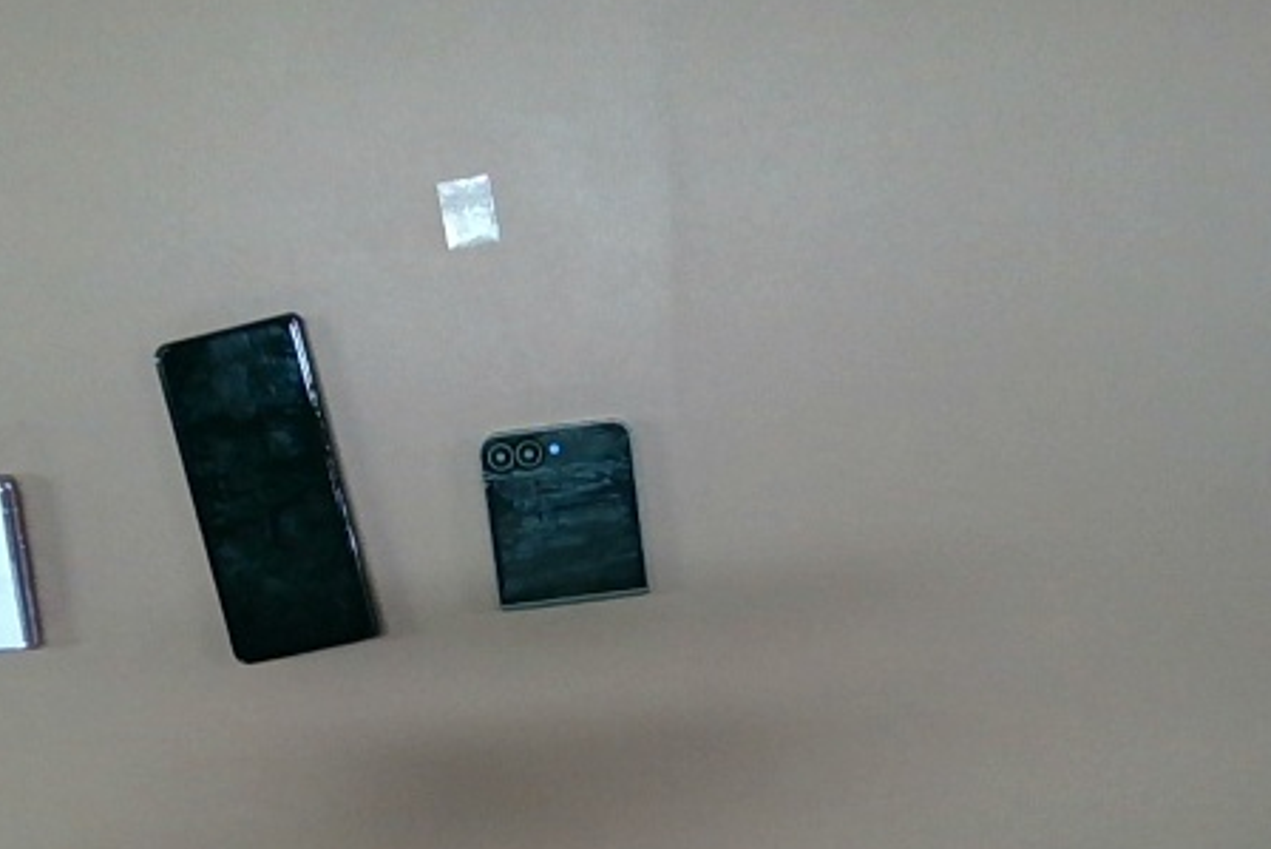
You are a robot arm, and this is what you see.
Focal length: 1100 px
> open gripper how much for the phone seen at (245, 393) in cm? Just the number.
7.2
> Roughly how long would you say the phone seen at (245, 393) is in cm? Just the number.
15.7
> Looking at this photo, what's the depth of the phone seen at (245, 393) in cm? Just the number.
51.4
